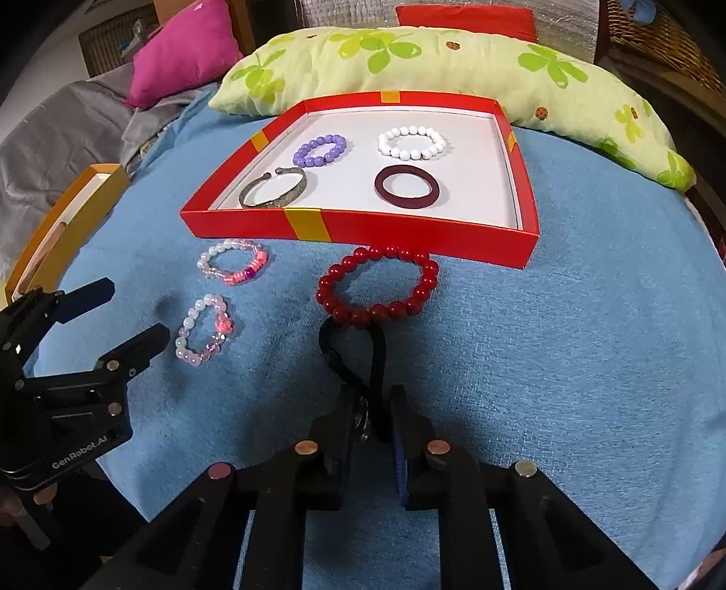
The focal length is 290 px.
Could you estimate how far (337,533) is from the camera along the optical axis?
9.2cm

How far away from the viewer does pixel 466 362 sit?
0.13 meters

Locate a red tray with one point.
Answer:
(527,242)

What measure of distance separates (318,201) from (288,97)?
0.28m

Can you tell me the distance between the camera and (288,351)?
145mm

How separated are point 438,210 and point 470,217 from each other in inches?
0.89

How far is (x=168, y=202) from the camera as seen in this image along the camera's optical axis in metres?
0.28

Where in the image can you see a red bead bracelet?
[376, 283]

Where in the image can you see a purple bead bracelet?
[320, 149]

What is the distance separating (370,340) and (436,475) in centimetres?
8.2

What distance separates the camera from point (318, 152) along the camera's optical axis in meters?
0.26

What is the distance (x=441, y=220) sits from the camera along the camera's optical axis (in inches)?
5.74

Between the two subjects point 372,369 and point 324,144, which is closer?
point 372,369

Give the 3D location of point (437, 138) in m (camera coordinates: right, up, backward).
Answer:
(0.070, 0.151, -0.236)

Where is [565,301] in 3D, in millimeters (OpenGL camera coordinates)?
(121, -2, -139)

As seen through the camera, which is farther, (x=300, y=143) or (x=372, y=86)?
(x=372, y=86)

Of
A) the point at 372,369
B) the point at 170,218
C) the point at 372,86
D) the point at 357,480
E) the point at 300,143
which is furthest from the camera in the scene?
the point at 372,86

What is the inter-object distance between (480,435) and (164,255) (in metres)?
0.28

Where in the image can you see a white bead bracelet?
(412, 142)

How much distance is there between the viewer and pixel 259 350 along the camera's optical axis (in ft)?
0.48

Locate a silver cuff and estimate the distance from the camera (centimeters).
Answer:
(274,192), 23.1 centimeters

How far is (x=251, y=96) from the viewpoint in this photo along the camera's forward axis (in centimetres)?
34.9

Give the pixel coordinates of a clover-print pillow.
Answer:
(456, 53)
